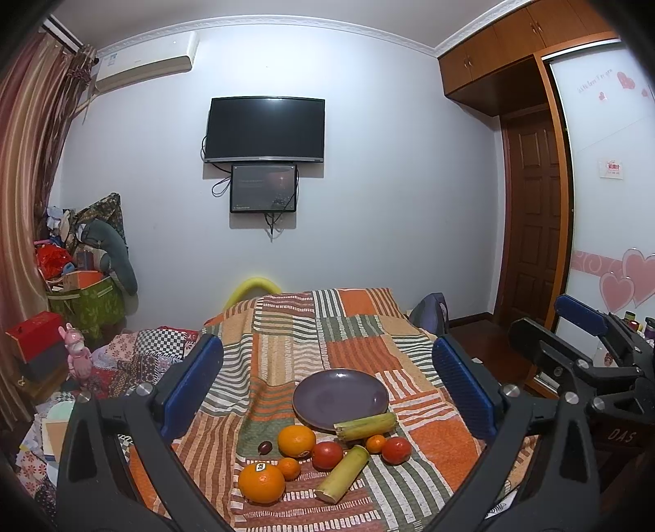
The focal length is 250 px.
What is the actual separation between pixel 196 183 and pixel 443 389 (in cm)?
158.1

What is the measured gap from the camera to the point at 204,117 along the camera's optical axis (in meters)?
1.26

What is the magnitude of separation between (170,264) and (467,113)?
2647 millimetres

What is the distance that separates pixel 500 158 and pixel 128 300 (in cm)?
330.5

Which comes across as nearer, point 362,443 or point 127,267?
point 362,443

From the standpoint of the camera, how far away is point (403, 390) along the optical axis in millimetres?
475

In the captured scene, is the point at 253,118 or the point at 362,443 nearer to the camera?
the point at 362,443

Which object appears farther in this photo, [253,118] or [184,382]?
[253,118]

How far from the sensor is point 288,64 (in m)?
1.31

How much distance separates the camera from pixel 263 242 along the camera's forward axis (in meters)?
1.51

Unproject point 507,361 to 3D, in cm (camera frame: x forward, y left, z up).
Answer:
(144.3, -135.2, -74.0)

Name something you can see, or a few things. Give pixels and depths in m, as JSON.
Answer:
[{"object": "wooden door", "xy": [531, 229], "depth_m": 1.586}, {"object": "cloth-covered table", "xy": [356, 327], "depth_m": 0.779}, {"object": "TV", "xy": [267, 129], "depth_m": 1.322}, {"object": "purple plate", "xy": [339, 395], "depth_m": 0.481}, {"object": "dark date", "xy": [265, 447], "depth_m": 0.320}]

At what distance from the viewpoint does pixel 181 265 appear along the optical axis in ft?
4.59

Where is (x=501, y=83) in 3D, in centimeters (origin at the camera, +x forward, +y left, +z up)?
(113.2, -126.2, 131.5)

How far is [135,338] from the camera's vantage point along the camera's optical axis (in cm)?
79.6

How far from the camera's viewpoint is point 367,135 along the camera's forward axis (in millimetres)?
1539

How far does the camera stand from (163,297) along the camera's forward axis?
1.40 meters

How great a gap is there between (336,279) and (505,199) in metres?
1.73
